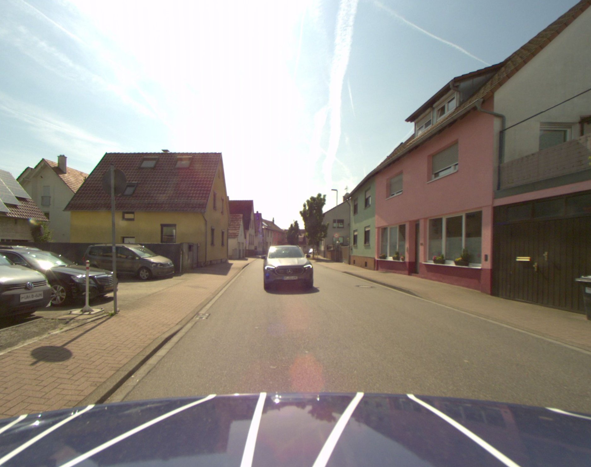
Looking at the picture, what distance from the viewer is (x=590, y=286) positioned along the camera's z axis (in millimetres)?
6431

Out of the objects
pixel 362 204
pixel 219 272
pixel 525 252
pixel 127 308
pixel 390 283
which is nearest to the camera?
pixel 127 308

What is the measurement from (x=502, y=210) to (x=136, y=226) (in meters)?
18.7

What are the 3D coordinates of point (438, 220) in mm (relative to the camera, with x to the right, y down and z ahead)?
(6091, -512, 13419)

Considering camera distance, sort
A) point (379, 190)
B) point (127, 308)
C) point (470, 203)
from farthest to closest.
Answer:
point (379, 190) > point (470, 203) > point (127, 308)

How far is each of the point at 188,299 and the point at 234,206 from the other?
130 ft

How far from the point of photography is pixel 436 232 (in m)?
13.3

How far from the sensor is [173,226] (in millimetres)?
18024

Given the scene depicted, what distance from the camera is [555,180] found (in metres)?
8.01

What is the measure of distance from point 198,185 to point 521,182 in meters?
17.6

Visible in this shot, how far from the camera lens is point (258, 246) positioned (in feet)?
185

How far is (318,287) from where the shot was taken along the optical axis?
36.8 ft

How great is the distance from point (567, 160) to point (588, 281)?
287 centimetres

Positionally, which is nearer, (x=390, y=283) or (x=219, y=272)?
(x=390, y=283)

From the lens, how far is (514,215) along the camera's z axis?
9.49 m

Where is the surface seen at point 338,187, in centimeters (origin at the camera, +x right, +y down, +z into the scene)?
(436, -501, 3258)

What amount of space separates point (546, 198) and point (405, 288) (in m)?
4.72

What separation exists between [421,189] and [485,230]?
436 centimetres

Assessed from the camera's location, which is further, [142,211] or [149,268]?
[142,211]

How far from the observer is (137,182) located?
788 inches

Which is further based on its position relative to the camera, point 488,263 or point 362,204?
point 362,204

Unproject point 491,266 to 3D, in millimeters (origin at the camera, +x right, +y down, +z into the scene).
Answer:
(5956, 1046, 9609)

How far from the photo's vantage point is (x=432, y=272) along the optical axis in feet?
41.9
